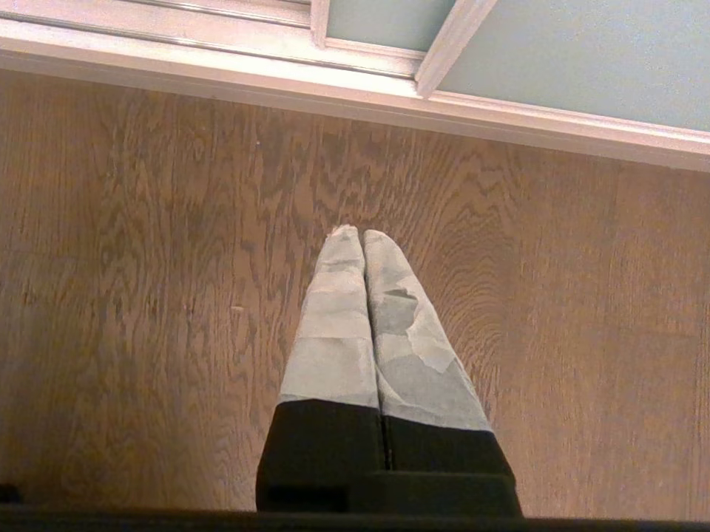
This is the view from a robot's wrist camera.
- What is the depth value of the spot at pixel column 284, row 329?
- About 0.569 metres.
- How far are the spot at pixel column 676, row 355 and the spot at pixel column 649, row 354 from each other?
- About 0.036 metres.
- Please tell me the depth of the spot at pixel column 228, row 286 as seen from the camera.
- About 0.561 metres.
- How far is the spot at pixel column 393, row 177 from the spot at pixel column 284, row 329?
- About 0.229 metres.
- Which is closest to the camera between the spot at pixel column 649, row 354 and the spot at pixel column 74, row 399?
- The spot at pixel column 74, row 399.
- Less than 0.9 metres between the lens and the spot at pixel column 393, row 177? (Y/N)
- Y.
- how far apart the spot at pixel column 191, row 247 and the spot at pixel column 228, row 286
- About 0.064 metres.
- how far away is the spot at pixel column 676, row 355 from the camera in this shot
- About 0.639 metres.
